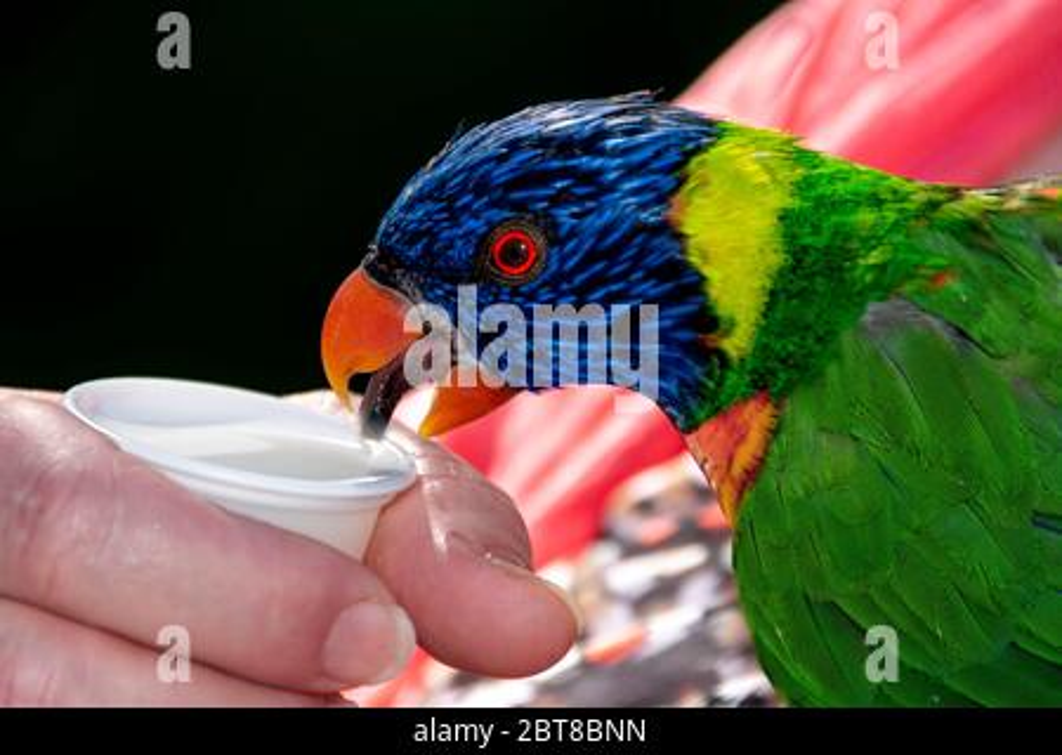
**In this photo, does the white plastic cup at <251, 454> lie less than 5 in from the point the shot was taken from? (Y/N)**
N

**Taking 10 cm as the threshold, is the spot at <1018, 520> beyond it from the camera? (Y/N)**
Y

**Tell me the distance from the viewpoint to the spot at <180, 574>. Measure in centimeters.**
Roughly 28 cm.

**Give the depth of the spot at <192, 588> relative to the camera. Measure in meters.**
Approximately 0.28 m.

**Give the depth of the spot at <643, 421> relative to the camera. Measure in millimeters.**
Roughly 385 mm.

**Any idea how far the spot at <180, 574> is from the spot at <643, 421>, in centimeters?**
Looks like 13 cm.

